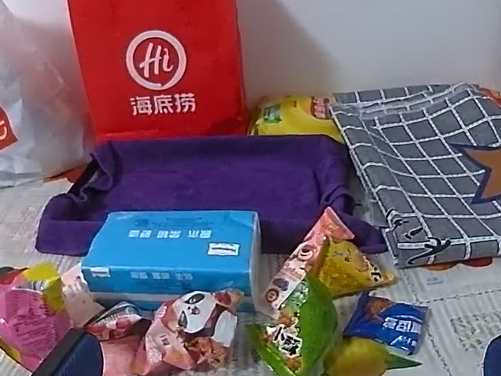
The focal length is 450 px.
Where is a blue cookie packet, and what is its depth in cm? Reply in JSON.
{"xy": [380, 319], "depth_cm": 36.5}
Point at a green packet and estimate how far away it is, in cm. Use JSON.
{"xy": [294, 342], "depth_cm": 32.8}
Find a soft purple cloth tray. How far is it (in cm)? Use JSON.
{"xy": [278, 177], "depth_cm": 58.0}
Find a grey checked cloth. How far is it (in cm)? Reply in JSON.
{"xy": [404, 134], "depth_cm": 61.4}
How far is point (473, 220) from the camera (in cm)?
45.8
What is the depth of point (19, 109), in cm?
53.2
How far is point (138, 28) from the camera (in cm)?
53.4
